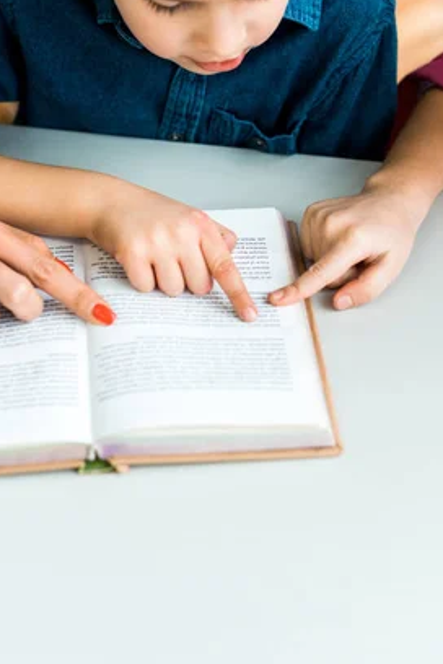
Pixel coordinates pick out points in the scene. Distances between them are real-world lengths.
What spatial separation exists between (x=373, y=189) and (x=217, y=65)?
0.20 meters

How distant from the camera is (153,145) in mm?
1036

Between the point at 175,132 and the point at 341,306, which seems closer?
the point at 341,306

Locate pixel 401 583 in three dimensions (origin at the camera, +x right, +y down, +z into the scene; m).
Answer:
(0.12, 0.16, 0.70)

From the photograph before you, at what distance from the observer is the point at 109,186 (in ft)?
3.00

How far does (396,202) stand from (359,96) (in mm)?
199

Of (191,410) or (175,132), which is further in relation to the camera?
(175,132)

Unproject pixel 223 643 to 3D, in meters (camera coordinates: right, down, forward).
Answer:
(0.00, 0.19, 0.66)

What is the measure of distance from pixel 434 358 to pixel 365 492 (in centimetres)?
15

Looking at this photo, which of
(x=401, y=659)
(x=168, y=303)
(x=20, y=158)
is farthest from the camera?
(x=20, y=158)

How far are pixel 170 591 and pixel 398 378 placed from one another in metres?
0.26

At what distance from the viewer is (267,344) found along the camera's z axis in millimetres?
814

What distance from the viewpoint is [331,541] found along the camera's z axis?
2.36 ft

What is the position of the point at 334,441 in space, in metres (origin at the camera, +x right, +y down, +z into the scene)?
(0.08, 0.08, 0.77)

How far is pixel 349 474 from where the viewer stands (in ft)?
2.49

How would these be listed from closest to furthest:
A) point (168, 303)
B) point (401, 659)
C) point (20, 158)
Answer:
point (401, 659), point (168, 303), point (20, 158)

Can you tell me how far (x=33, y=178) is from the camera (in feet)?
3.06

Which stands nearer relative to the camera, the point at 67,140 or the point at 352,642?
the point at 352,642

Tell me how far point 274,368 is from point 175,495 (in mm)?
124

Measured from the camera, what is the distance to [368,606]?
69 cm

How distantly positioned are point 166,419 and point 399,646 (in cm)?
21

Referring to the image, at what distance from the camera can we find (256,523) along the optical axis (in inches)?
28.6

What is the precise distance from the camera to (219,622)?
67cm
